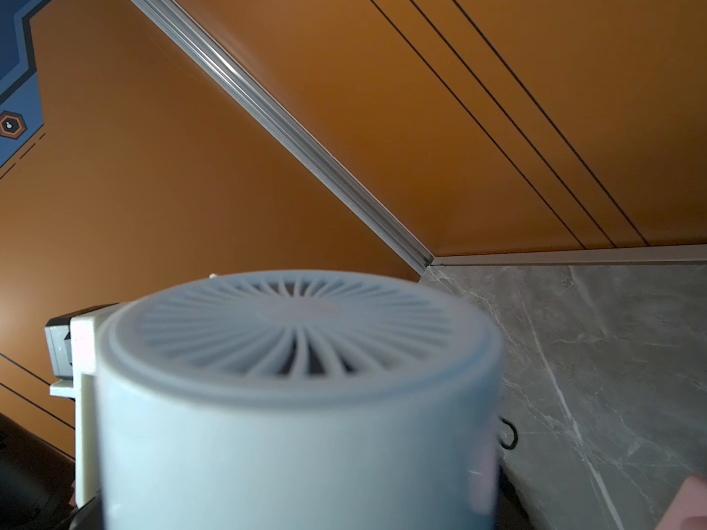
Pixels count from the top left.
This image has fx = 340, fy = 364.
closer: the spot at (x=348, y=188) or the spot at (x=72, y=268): The spot at (x=72, y=268)
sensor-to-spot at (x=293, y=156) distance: 72 cm
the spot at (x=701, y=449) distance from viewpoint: 34 cm
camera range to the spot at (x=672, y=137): 38 cm
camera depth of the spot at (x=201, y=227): 63 cm
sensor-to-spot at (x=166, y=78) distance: 60 cm
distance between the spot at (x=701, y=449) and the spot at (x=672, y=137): 26 cm
